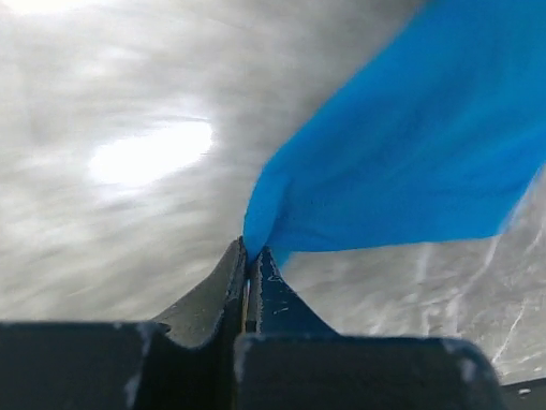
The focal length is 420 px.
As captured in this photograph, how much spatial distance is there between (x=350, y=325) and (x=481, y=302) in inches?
2.42

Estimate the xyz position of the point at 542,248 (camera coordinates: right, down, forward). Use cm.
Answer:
(11.7, 1.9, 18.2)

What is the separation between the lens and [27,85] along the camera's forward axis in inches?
5.87

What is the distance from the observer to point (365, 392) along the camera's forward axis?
3.1 centimetres

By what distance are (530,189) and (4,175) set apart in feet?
0.692

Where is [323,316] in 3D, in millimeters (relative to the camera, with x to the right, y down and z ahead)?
(24, 52, 199)

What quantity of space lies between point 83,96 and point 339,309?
0.464 feet

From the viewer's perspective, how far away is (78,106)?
0.501ft

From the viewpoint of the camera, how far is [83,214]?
0.568 ft

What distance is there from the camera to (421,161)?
160mm

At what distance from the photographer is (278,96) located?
0.496 feet

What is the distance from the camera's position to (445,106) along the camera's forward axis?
5.83 inches

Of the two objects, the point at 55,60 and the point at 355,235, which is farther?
the point at 355,235

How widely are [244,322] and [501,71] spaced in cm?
12.4

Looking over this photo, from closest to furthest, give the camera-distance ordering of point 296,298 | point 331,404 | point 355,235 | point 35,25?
point 331,404, point 296,298, point 35,25, point 355,235

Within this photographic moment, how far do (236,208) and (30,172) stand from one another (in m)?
0.083

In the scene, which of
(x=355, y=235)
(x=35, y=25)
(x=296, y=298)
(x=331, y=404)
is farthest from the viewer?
(x=355, y=235)

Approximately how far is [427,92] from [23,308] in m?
0.200

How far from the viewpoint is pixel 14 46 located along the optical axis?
14.3 cm

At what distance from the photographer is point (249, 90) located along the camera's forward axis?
150mm

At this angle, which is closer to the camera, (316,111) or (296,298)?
(296,298)

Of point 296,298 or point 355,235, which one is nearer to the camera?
point 296,298

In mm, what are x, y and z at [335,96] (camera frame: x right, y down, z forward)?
(22, -39, 151)
